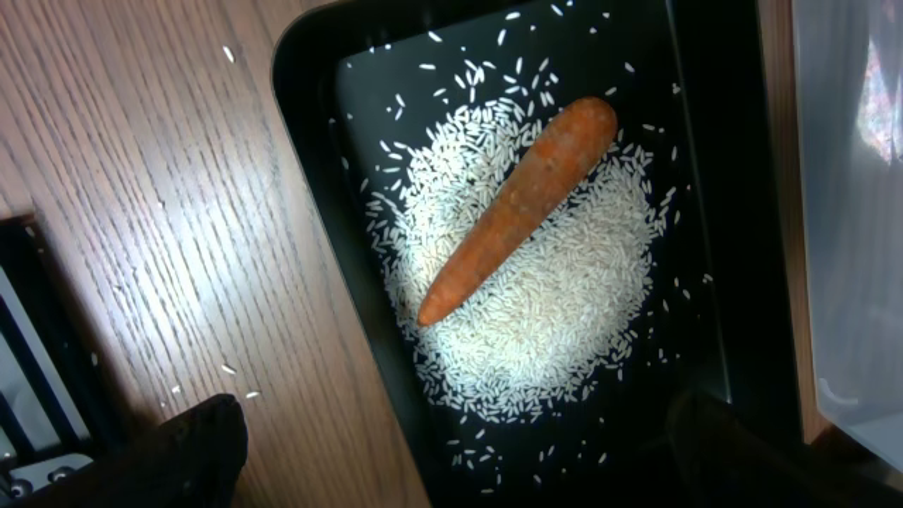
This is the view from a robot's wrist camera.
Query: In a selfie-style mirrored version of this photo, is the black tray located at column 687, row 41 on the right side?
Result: no
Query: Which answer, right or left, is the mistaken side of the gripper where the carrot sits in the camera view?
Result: left
